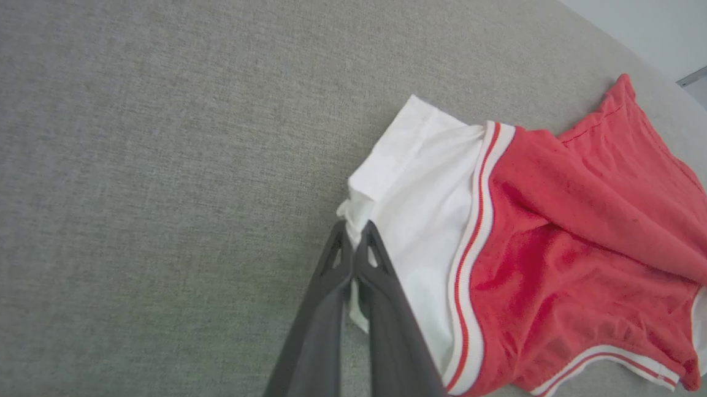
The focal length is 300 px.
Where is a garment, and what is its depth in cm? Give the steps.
Pixel: (553, 238)
Endpoints: (525, 130), (553, 394)
Span in pixels = √((553 − 525)² + (394 − 130)²) = 265 px
Actual span ≈ 16.1 cm
Depth = focal length × actual span ÷ span in pixels = 300 × 16.1 ÷ 265 = 18.2 cm
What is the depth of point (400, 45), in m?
0.198
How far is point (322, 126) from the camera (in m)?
0.161
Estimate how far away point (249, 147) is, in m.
0.144
